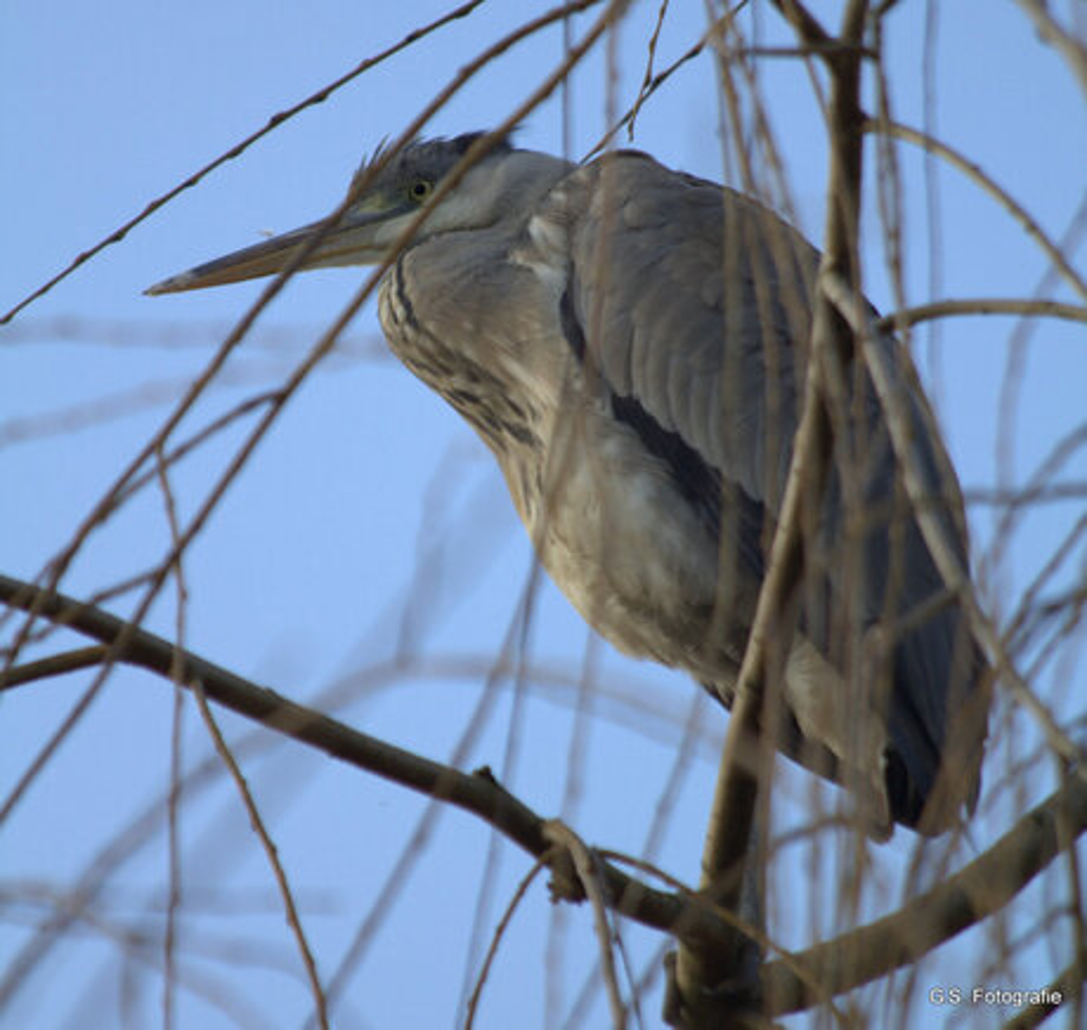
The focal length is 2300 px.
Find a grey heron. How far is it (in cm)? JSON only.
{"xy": [674, 440], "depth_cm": 119.0}
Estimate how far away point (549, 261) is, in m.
1.267
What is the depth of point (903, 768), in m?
1.170
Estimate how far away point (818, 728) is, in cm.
117.3
